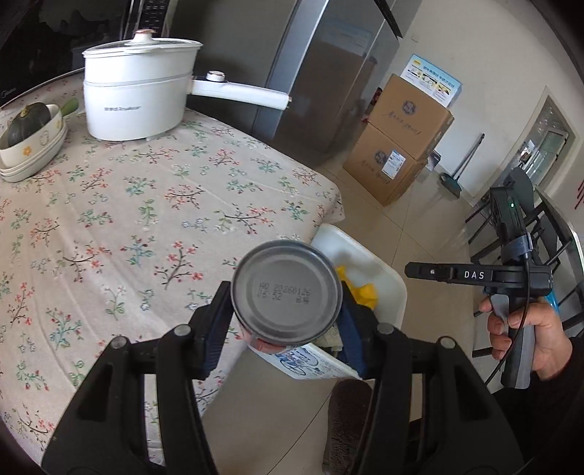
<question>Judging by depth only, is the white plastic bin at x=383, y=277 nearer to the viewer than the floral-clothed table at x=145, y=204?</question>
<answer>No.</answer>
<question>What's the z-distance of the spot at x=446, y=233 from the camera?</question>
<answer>120.2 centimetres.</answer>
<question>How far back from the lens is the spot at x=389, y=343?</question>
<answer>6.5 centimetres.</answer>
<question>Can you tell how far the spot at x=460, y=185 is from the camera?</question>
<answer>193.8 centimetres.</answer>
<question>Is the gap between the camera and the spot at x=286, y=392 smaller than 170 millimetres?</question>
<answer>No.</answer>
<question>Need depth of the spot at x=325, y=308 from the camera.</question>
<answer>9.8 centimetres.</answer>
